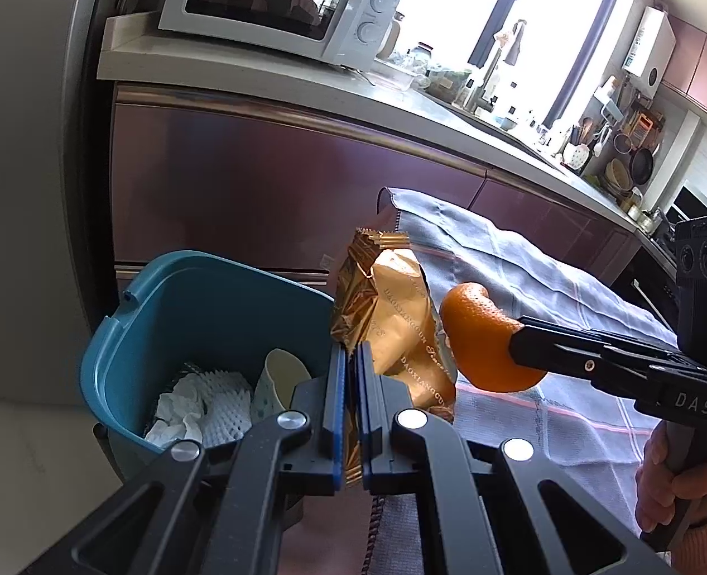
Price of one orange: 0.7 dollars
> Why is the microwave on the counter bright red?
The microwave isn't red; it is white or light grey.
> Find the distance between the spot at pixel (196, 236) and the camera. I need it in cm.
approx. 52.7 cm
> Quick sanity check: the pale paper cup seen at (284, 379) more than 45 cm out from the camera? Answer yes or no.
no
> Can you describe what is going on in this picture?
In a kitchen, a black gripper holds a shiny gold wrapper beside a teal bin with some white waste in it. Another hand-held gripper on the right holds an orange fruit in front of a bluish-grey cloth. Behind them is a long counter with a microwave, and a window above the sink area.
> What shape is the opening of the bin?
It is roughly square with rounded corners.
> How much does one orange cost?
0.7 dollars
